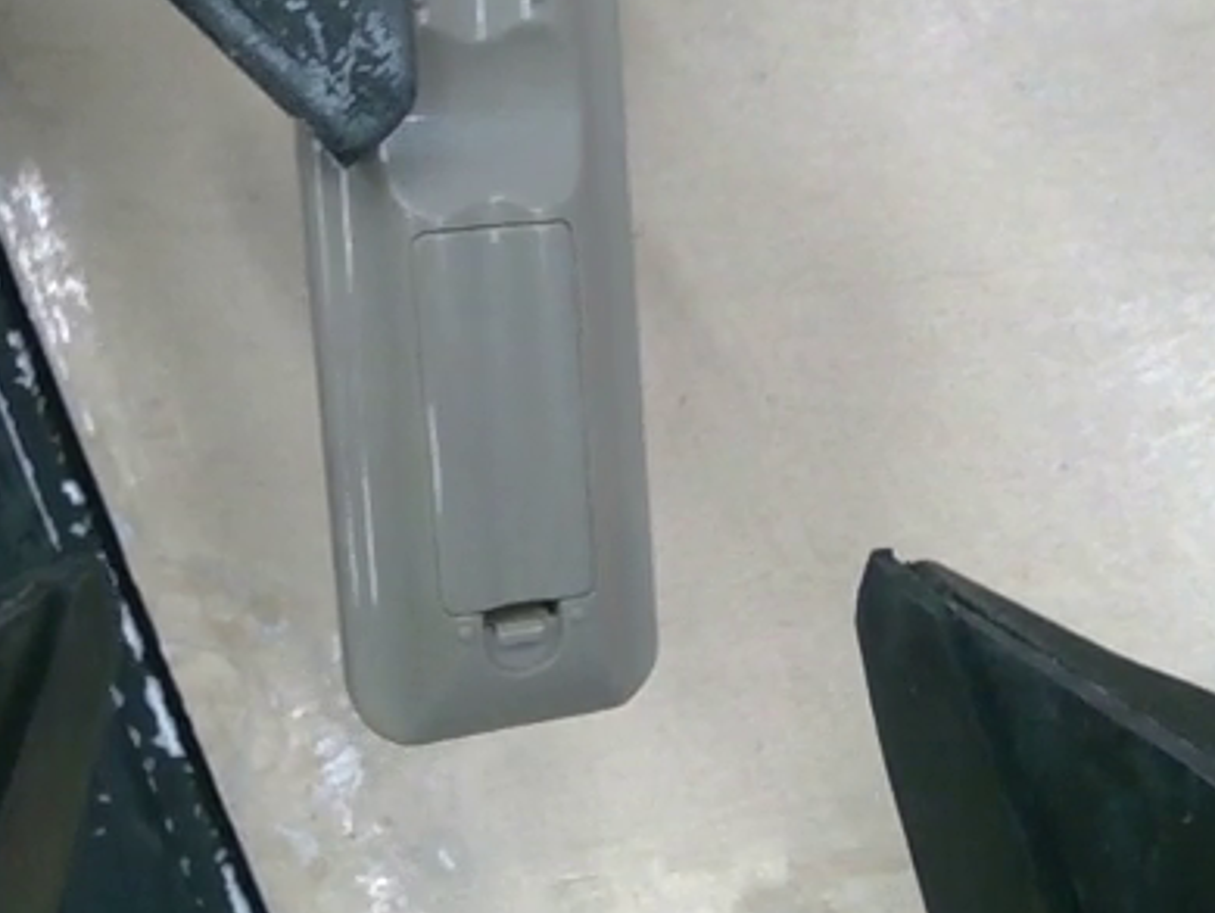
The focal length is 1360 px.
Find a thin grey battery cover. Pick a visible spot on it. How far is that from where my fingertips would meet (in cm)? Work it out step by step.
Where the fingertips would meet: pixel (487, 552), depth ≈ 14.8 cm
Thin grey battery cover: pixel (465, 229), depth ≈ 19.1 cm
Ahead = object depth - fingertip depth = 19.1 - 14.8 = 4.3 cm
Right of the fingertips ≈ -0.4 cm
Down from the fingertips ≈ -3.8 cm
Distance = sqrt(ahead^2 + right^2 + down^2) = sqrt(4.3^2 + (-0.4)^2 + (-3.8)^2) = 5.8 cm
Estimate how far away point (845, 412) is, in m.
0.307
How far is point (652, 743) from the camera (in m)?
0.302
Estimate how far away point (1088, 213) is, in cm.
30.7
